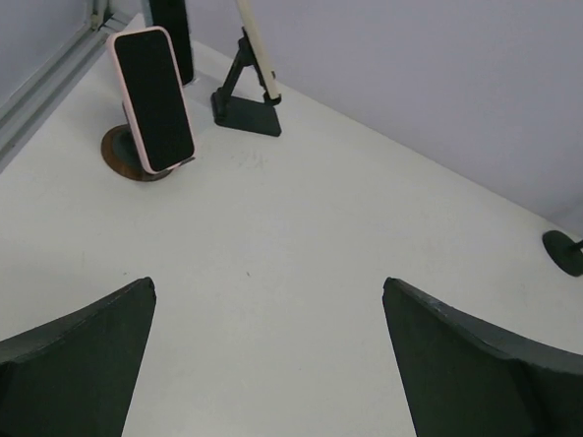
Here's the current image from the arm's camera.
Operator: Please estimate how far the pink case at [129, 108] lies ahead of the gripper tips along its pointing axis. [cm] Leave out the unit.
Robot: 28.5
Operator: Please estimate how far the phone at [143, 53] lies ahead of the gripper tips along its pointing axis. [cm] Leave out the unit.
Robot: 32.8
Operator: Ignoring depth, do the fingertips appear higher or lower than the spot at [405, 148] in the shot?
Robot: lower
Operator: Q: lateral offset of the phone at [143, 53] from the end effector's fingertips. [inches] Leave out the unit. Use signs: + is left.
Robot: +5.4
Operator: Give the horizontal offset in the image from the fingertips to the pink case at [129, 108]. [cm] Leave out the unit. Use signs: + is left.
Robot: +15.1
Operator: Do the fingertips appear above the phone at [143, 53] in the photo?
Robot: no
